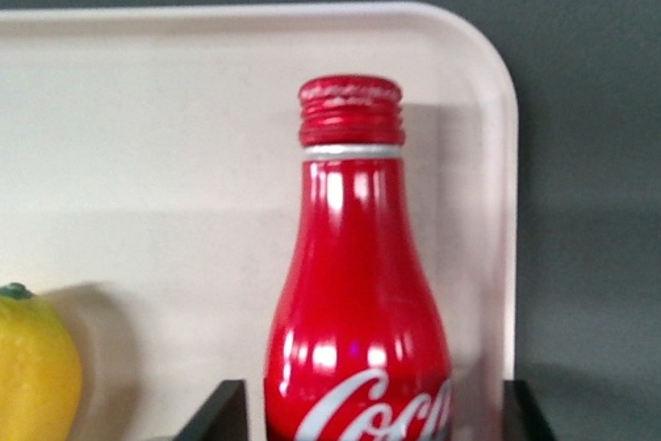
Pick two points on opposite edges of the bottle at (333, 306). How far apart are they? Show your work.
Actual size ≈ 4.0 cm
Opposite edges: (277, 306), (435, 306)
Apparent size = 435 − 277 = 158 px
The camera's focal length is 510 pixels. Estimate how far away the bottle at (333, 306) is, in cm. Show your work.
Distance = focal length × actual size / apparent size = 510 × 4.0 / 158 = 12.9 cm
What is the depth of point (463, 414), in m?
0.171
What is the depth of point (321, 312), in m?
0.120
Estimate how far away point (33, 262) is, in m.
0.176
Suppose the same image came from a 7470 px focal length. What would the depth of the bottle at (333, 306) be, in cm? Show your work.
Distance = focal length × actual size / apparent size = 7470 × 4.0 / 158 = 189.1 cm
